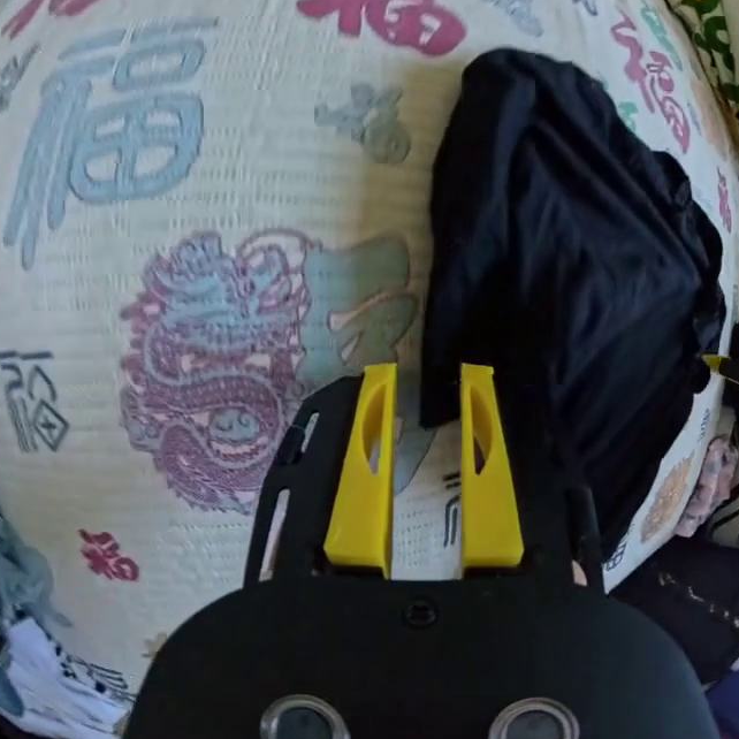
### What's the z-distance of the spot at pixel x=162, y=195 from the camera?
149 millimetres

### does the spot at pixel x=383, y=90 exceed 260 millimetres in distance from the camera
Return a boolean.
false

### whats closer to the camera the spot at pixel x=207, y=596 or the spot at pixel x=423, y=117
the spot at pixel x=423, y=117

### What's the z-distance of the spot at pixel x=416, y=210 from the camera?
186 millimetres

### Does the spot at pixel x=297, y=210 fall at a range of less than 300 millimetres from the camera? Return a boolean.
true

